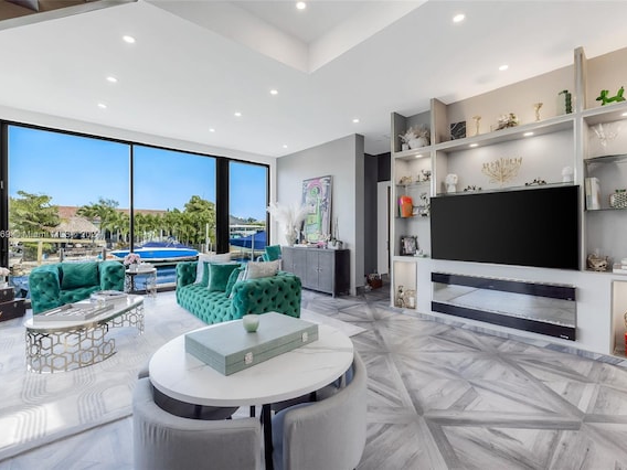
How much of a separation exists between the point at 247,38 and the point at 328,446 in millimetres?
3283

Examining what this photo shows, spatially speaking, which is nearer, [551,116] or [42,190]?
[551,116]

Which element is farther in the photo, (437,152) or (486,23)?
(437,152)

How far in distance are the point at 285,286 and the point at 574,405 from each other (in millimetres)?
2531

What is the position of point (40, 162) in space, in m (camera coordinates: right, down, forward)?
(-4.37, -1.16, 4.72)

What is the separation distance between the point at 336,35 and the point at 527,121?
2.49 meters

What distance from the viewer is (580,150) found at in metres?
3.00

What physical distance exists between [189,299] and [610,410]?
433 cm

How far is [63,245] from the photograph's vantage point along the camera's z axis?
4.90m

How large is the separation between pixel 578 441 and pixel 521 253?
2036mm

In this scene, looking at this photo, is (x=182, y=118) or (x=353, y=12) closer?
(x=353, y=12)

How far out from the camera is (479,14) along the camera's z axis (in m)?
2.47

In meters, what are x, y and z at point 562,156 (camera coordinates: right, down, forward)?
(2.81, -0.89, 3.34)

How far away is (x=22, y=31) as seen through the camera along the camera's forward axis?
104 inches

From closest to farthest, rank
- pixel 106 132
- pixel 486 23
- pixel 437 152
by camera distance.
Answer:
pixel 486 23, pixel 437 152, pixel 106 132

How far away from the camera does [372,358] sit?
2851 millimetres

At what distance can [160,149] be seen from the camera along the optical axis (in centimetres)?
586

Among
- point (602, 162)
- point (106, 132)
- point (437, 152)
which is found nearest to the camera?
point (602, 162)

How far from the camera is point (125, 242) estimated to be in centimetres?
545

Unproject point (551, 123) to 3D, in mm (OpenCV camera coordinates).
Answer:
(2555, -1203, 3171)

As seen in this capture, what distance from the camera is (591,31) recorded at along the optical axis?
8.90 feet

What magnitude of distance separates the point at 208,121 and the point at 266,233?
3.12 m

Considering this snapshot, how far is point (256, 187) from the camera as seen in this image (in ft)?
23.9
